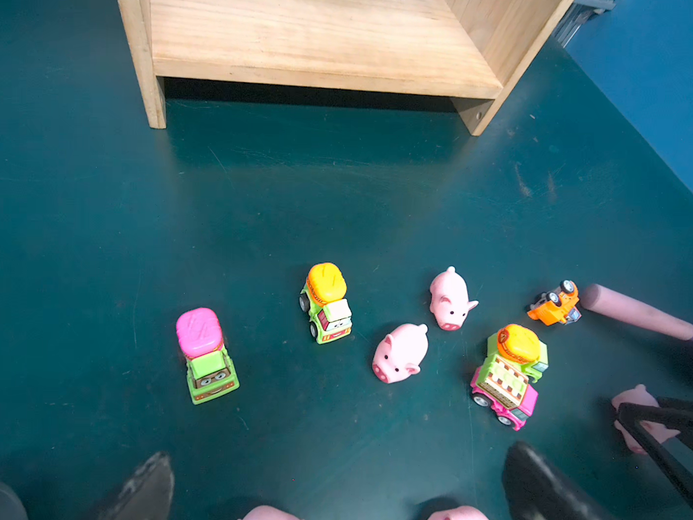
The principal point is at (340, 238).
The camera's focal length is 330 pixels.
Query: From the gripper camera's point of view, where exactly is the orange car? Please answer with x, y, z in inches using the axes x right, y down, z forward.
Result: 8.1, 1.2, 12.2
Query: Using the camera axes x right, y down, z forward, what are the x, y, z coordinates of the pink handle in inches?
Result: 10.8, 1.0, 13.1
Query: Identify the pig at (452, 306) and give its position relative to the camera as x, y, z in inches, using the axes x right, y down, z forward.
Result: 3.9, 1.0, 11.0
